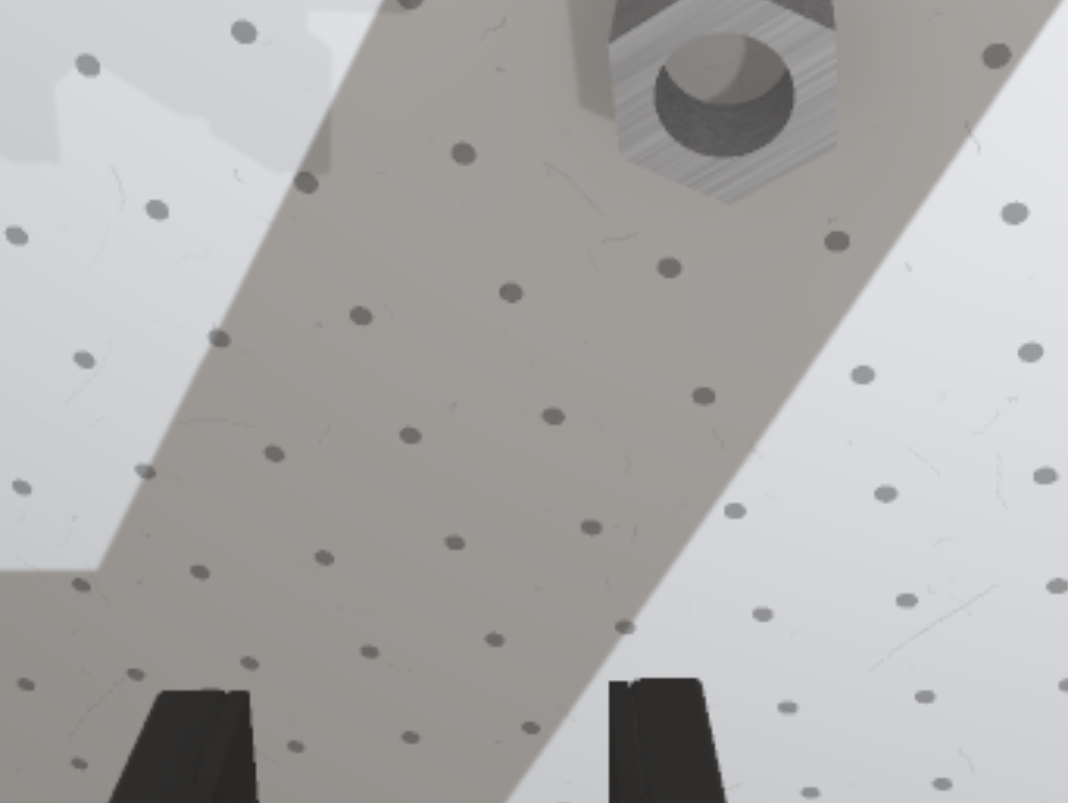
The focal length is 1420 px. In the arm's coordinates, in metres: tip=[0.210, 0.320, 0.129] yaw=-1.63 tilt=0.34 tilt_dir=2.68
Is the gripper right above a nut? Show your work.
Nut: at (732, 132)
Spot straight below the gripper: (586, 94)
Offset right in the image: about 0.023 m
Offset up in the image: about -0.001 m
Image right, in the arm's axes = (cos(yaw), sin(yaw)) = (cos(-1.63), sin(-1.63)) = (-0.059, -0.998)
Image up, in the arm's axes = (-sin(yaw), cos(yaw)) = (0.998, -0.059)
Move = offset right * image right + offset up * image up = 0.023 * (-0.059, -0.998) + (-0.001) * (0.998, -0.059) = (-0.002, -0.023) m
New position = tip + move = (0.210, 0.320) + (-0.002, -0.023) = (0.208, 0.297) m
Length of the move = sqrt((-0.002)^2 + (-0.023)^2) = 0.023 m
Lined up (within 0.02 m)? 0.023 >= 0.02, so no
